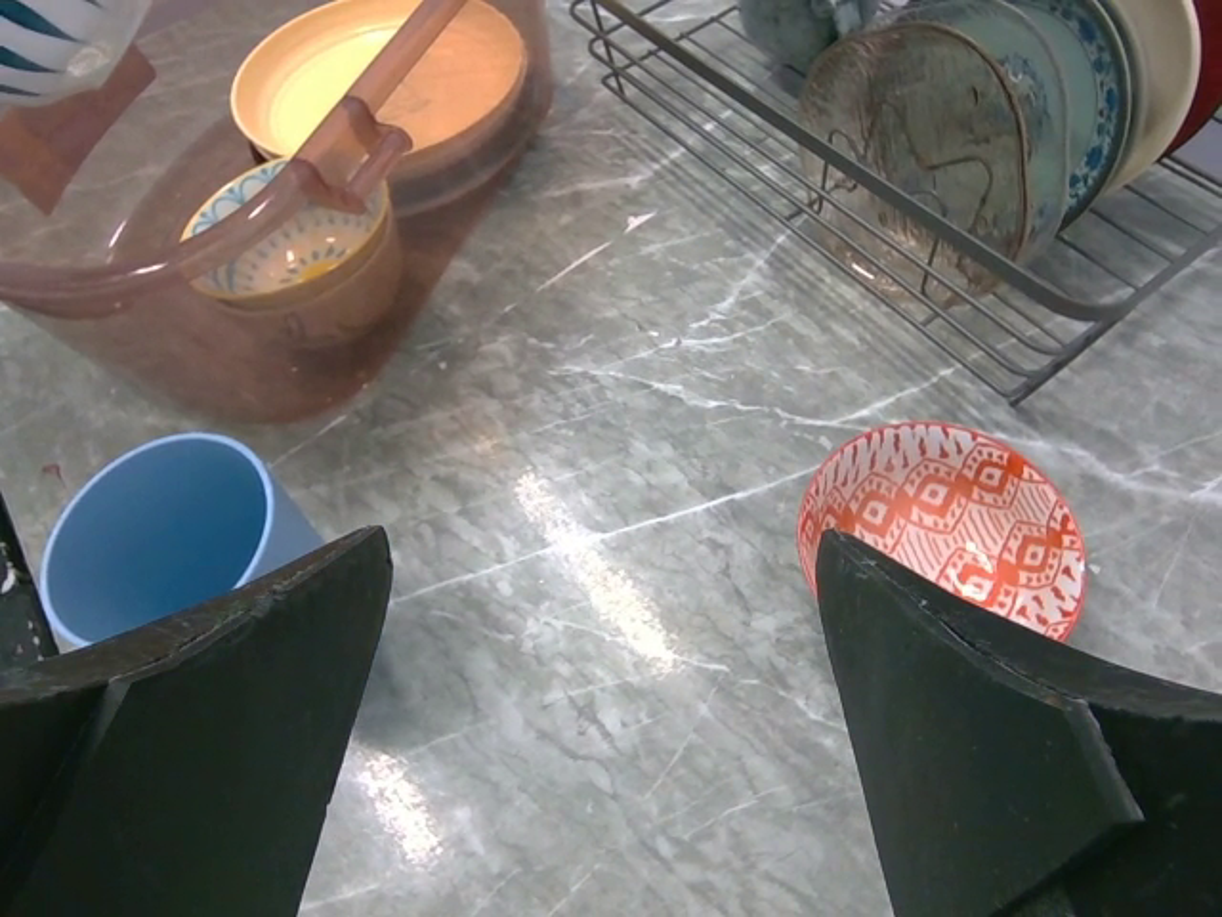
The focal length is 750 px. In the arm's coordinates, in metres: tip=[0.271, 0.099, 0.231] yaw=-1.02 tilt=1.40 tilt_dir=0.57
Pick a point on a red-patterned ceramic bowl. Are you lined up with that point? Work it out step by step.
Red-patterned ceramic bowl: at (936, 495)
Spot straight below the gripper: (665, 742)
Gap right in the picture ≈ 0.135 m
Gap up in the picture ≈ 0.107 m
Picture right, in the arm's axes = (cos(yaw), sin(yaw)) = (cos(-1.02), sin(-1.02)) = (0.523, -0.852)
Picture up, in the arm's axes = (-sin(yaw), cos(yaw)) = (0.852, 0.523)
Move = gap right · picture right + gap up · picture up = 0.135 · (0.523, -0.852) + 0.107 · (0.852, 0.523) = (0.162, -0.059) m
Goal = tip + move = (0.271, 0.099) + (0.162, -0.059) = (0.433, 0.040) m
Distance to move = √(0.162² + (-0.059)²) = 0.172 m
Lined up (within 0.02 m)? 0.172 ≥ 0.02, so no
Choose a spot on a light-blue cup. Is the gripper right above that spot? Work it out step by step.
Light-blue cup: at (184, 520)
Spot straight below the gripper: (665, 742)
Gap right in the picture ≈ -0.198 m
Gap up in the picture ≈ 0.075 m
Picture right, in the arm's axes = (cos(yaw), sin(yaw)) = (cos(-1.02), sin(-1.02)) = (0.523, -0.852)
Picture up, in the arm's axes = (-sin(yaw), cos(yaw)) = (0.852, 0.523)
Move = gap right · picture right + gap up · picture up = -0.198 · (0.523, -0.852) + 0.075 · (0.852, 0.523) = (-0.040, 0.208) m
Goal = tip + move = (0.271, 0.099) + (-0.040, 0.208) = (0.231, 0.307) m
Distance to move = √((-0.040)² + 0.208²) = 0.212 m
Lined up (within 0.02 m)? 0.212 ≥ 0.02, so no
